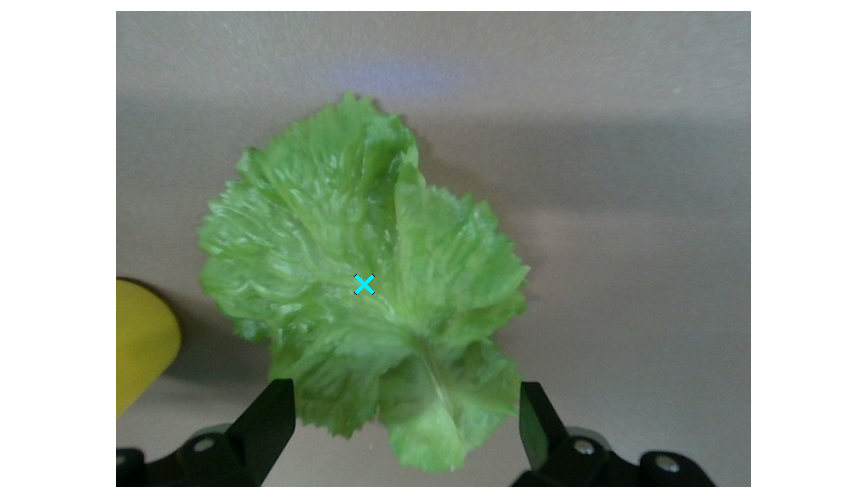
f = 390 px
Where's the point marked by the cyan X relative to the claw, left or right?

left

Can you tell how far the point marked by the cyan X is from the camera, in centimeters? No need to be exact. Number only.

14

